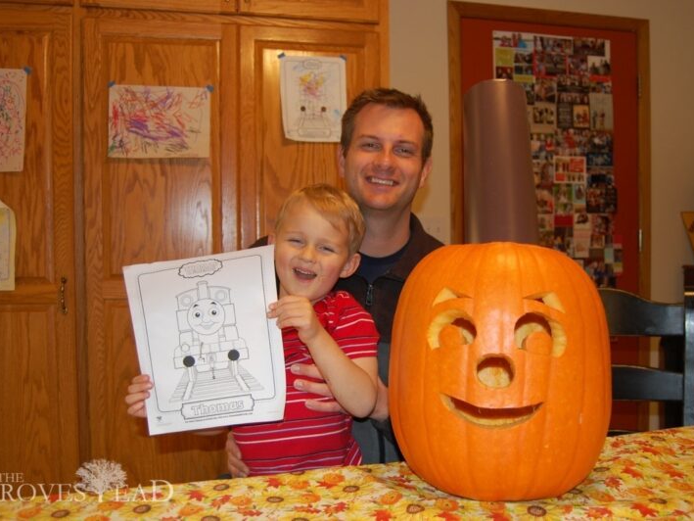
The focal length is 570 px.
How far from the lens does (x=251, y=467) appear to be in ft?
3.38

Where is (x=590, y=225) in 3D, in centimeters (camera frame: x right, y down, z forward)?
(123, -18, 288)

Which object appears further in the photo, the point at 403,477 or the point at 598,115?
the point at 598,115

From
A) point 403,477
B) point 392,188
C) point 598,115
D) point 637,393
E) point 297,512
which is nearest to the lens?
point 297,512

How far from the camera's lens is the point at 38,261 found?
6.17 ft

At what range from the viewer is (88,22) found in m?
1.89

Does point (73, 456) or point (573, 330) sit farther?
point (73, 456)

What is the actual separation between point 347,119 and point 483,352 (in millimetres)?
998

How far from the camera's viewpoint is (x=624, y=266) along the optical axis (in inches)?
115

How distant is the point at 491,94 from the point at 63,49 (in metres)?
1.70

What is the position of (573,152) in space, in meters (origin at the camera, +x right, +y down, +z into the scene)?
(1.14, -0.54, 2.85)

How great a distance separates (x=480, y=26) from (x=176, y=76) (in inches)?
59.2

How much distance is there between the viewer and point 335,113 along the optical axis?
203cm

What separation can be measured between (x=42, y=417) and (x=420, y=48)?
2.12 meters

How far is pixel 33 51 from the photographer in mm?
1876

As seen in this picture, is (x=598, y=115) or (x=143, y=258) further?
(x=598, y=115)

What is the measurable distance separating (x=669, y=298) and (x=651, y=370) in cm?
213

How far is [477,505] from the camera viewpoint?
63 cm

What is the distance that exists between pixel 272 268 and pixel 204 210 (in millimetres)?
1227

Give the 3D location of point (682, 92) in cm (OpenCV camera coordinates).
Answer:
(175, -88, 296)

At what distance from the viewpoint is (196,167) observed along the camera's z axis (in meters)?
1.97

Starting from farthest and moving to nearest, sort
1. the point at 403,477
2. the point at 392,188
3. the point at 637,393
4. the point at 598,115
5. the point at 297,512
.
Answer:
the point at 598,115, the point at 392,188, the point at 637,393, the point at 403,477, the point at 297,512

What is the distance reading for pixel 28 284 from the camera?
1.88m
